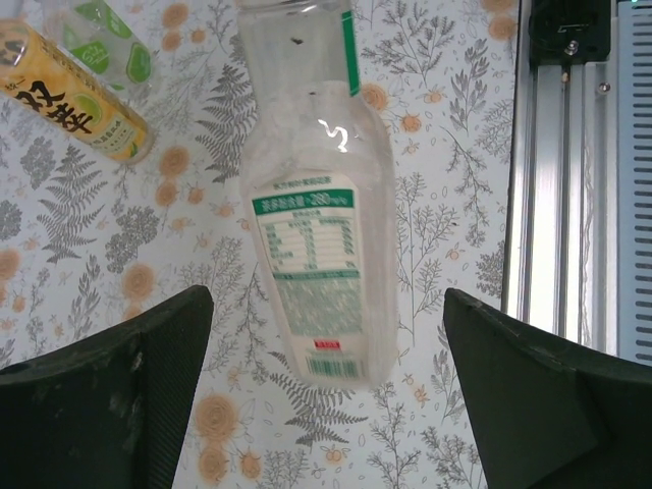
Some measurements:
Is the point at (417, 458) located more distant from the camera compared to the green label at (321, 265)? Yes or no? yes
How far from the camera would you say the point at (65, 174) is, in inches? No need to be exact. 20 in
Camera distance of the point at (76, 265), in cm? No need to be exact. 47 cm
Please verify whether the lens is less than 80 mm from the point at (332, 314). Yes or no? no
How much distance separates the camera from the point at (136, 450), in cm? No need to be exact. 9 cm
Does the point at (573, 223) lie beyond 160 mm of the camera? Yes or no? yes
